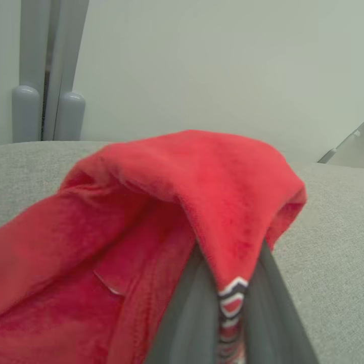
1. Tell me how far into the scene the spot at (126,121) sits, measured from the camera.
56.8 cm
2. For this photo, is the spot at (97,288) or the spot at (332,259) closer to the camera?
the spot at (97,288)
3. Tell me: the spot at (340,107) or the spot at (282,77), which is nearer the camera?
the spot at (282,77)
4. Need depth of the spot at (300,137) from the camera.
81.8 cm
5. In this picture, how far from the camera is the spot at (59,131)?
52.8 cm
